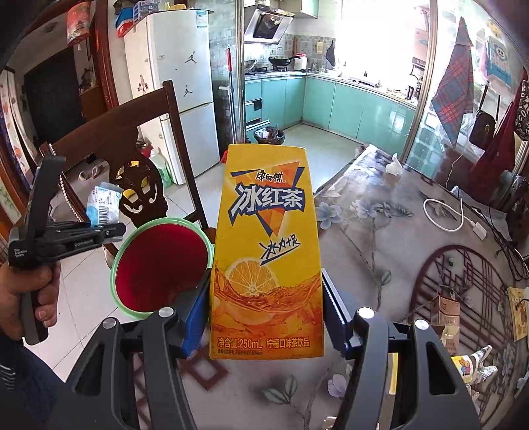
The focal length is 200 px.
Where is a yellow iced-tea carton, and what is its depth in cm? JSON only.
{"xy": [267, 312], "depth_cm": 9.0}
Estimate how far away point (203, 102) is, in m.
1.339
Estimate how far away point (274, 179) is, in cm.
12.0
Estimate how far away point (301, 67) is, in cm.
215.4
